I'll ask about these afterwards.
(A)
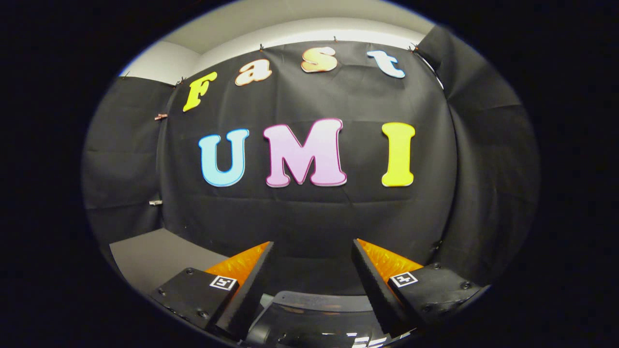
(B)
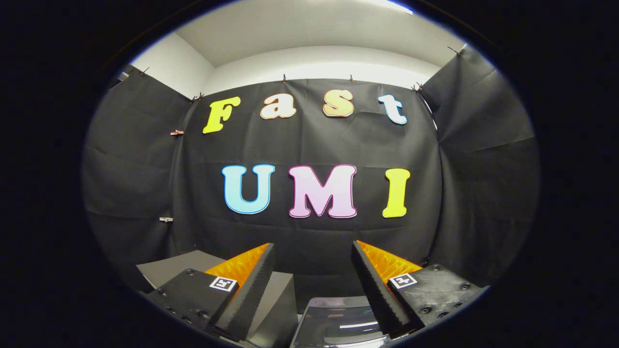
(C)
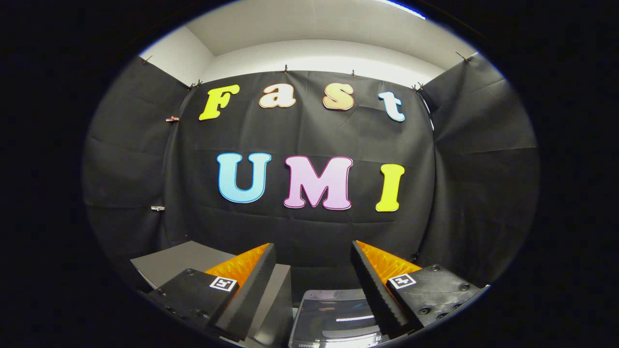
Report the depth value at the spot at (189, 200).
Roughly 74.1 centimetres

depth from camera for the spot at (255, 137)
Roughly 79.1 centimetres

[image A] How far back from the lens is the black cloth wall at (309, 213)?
Roughly 66.8 centimetres

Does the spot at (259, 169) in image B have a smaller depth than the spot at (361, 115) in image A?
Nope

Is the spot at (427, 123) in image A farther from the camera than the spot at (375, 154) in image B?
Nope

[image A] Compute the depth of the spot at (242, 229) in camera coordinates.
Roughly 70.6 centimetres

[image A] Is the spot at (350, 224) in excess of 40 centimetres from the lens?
Yep

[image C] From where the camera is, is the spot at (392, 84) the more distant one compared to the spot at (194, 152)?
Yep

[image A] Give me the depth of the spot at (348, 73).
Roughly 58.4 centimetres

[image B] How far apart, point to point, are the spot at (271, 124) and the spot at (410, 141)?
Roughly 85.9 centimetres

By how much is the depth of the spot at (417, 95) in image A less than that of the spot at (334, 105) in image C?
27.0 centimetres

